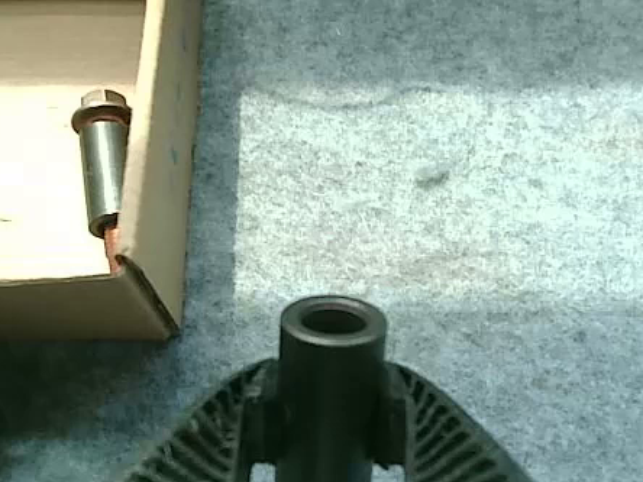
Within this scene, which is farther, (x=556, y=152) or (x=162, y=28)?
(x=556, y=152)

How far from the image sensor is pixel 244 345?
19.8 centimetres

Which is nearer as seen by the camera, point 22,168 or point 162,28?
point 162,28

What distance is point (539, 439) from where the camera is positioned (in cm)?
18.3

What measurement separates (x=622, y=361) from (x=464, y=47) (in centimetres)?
13.0

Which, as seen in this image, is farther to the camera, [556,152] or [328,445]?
[556,152]

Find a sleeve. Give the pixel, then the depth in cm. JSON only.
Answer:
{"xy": [330, 417], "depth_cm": 10.6}

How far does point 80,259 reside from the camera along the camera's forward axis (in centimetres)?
21.0

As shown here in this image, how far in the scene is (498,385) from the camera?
190 millimetres

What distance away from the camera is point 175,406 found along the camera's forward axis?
0.623 feet

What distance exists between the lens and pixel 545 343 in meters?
0.195

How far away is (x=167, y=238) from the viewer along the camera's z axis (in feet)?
0.614

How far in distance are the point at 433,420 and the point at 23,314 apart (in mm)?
120

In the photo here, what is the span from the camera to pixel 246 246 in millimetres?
213

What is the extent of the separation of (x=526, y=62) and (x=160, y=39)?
0.448 ft

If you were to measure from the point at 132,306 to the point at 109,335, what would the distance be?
0.091ft

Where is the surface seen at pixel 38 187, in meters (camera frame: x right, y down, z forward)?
(-0.093, -0.018, 0.223)

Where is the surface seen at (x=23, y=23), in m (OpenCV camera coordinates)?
(-0.111, -0.081, 0.255)
